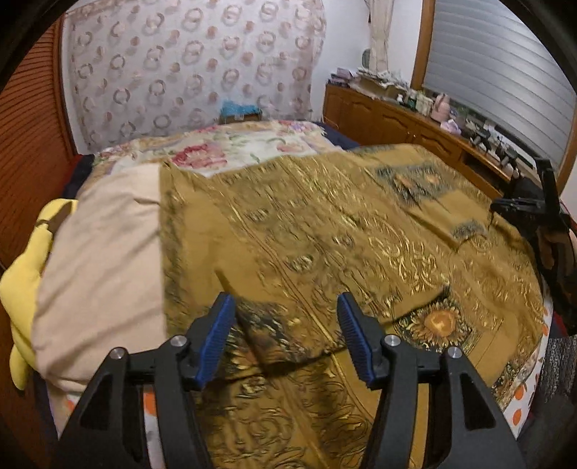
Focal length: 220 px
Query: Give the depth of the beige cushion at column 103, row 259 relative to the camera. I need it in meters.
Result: Looks like 0.137 m.
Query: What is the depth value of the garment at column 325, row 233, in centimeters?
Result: About 22.1 cm from the camera.
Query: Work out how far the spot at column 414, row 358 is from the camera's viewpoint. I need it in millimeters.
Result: I'd estimate 57 mm.
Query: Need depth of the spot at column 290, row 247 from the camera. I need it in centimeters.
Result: Roughly 20.5 cm from the viewpoint.
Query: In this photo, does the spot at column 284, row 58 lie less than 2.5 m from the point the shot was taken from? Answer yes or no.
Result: yes
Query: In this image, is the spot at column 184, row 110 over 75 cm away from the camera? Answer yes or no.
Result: yes
